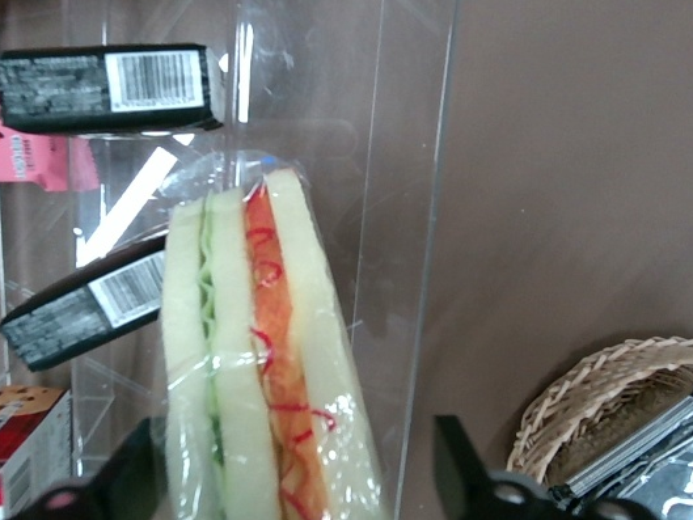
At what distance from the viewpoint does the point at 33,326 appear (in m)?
0.189

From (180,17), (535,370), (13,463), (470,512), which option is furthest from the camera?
(535,370)

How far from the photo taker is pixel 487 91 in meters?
0.326

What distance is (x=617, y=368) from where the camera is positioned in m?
0.328

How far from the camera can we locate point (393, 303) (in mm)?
352

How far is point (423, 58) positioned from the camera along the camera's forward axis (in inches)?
12.50

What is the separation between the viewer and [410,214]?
0.339 metres

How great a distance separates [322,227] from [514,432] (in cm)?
21.3

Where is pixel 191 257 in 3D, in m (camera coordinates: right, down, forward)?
(-0.050, -0.001, 0.161)

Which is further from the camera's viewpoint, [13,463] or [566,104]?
[566,104]

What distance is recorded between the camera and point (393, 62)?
31.7 cm

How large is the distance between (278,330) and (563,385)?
0.274 meters

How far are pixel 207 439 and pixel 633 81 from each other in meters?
0.344

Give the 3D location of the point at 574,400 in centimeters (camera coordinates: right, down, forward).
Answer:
(14.8, 9.1, 33.1)

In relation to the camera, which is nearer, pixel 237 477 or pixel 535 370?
pixel 237 477

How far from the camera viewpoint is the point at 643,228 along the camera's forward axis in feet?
1.166

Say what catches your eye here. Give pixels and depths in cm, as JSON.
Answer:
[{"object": "sandwich", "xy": [260, 383], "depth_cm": 13.6}]

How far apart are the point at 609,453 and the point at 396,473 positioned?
0.485 feet
